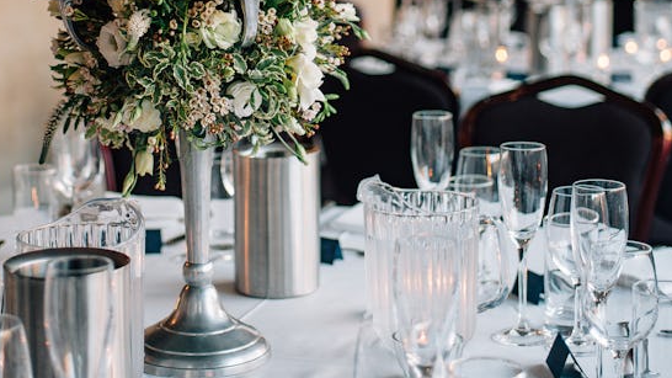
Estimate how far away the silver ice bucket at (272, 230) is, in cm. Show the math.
Edge pixels: (277, 143), (277, 299)
Physical span: about 26.1 cm
Span in pixels = 299 - 143 = 156 px
Focal length: about 1280 px
Depth = focal length * physical span / span in pixels = 1280 * 26.1 / 156 = 214.2 cm
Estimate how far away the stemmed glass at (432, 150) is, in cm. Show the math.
Edge pixels: (432, 110), (432, 190)
Physical span: about 15.4 cm
Span in pixels = 190 - 110 = 80 px
Depth = focal length * physical span / span in pixels = 1280 * 15.4 / 80 = 246.4 cm
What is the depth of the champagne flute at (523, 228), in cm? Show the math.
Edge pixels: (523, 141), (520, 346)
Physical span: about 33.9 cm
Span in pixels = sqrt((523 - 520)^2 + (346 - 141)^2) = 205 px
Depth = focal length * physical span / span in pixels = 1280 * 33.9 / 205 = 211.7 cm
